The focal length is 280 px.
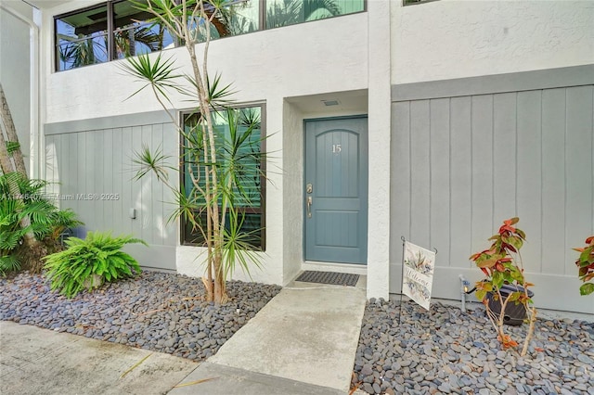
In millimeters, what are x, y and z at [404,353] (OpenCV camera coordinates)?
(798, 1164, 2059)

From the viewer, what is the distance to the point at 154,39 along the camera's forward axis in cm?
411

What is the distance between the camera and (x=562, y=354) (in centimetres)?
204

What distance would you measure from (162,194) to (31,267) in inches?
82.1

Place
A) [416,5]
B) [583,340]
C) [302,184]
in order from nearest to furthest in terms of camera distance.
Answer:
[583,340] < [416,5] < [302,184]

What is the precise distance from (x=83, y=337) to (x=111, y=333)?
9.2 inches

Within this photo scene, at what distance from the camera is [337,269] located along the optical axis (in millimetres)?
3926

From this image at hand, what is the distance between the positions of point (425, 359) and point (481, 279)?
1228mm

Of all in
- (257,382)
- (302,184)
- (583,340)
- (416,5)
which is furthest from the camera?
(302,184)

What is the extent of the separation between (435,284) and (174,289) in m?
2.92

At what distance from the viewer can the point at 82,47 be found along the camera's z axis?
455 centimetres

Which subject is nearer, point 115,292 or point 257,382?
point 257,382

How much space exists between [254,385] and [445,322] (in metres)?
1.79

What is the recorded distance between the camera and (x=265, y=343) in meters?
2.22

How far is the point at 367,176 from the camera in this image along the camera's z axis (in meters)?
3.74

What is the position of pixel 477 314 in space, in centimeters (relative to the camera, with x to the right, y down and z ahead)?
(171, 111, 262)

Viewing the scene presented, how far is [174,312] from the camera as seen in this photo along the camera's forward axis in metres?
2.68

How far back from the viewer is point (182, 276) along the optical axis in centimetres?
376

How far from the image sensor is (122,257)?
139 inches

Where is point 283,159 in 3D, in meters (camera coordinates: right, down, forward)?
(-0.17, -0.47, 3.45)

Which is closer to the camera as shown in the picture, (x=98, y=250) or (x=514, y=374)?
(x=514, y=374)

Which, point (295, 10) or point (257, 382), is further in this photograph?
point (295, 10)

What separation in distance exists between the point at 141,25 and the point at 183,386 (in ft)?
15.7
